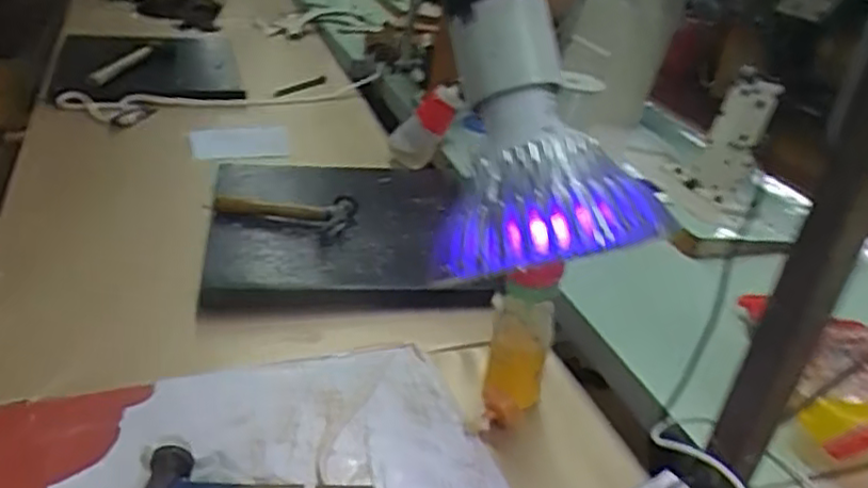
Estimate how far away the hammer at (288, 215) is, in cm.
85.8
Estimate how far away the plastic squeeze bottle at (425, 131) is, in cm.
107.3
